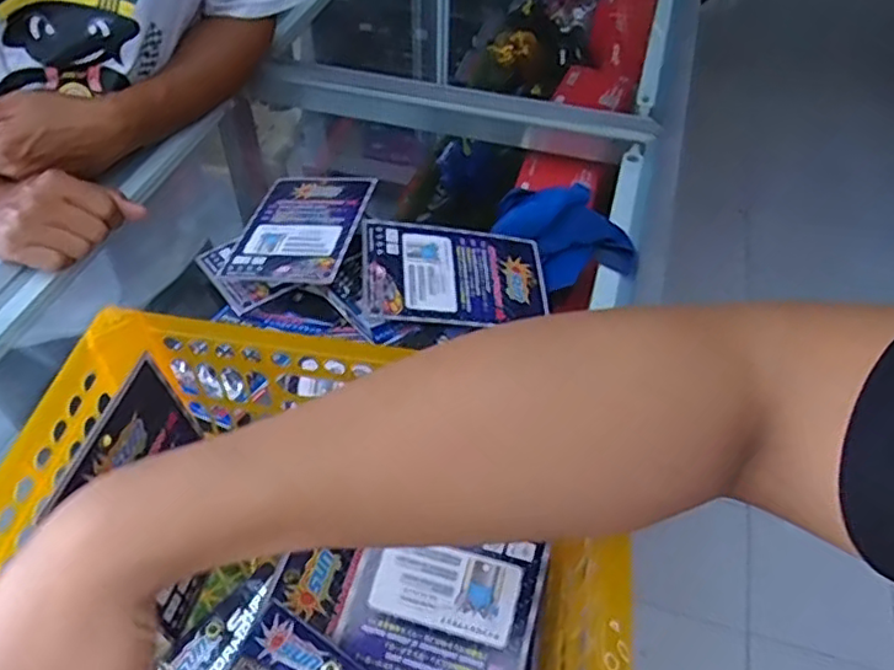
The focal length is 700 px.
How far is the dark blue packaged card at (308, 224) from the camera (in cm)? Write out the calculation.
Opposite edges: (221, 275), (376, 180)
Physical size ≈ 16.5 cm
Size in the image = √((376 - 221)² + (275 - 180)²) = 182 px
Distance = focal length × physical size / size in the image = 700 × 16.5 / 182 = 63.5 cm
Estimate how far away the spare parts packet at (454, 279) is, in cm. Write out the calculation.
Opposite edges: (362, 268), (545, 285)
Physical size ≈ 16.0 cm
Size in the image = √((545 - 362)² + (285 - 268)²) = 184 px
Distance = focal length × physical size / size in the image = 700 × 16.0 / 184 = 60.9 cm
